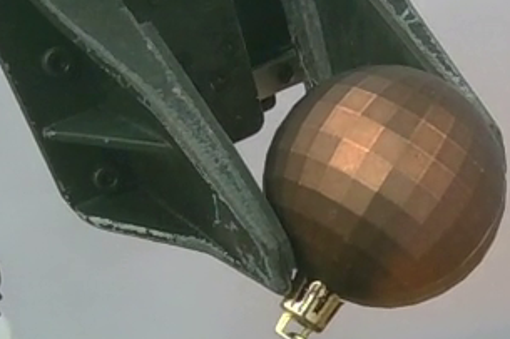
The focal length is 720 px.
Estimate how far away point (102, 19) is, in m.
0.141
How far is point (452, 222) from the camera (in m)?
0.125
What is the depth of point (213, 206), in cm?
14.9
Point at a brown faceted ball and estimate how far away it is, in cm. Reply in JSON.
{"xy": [383, 179], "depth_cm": 12.3}
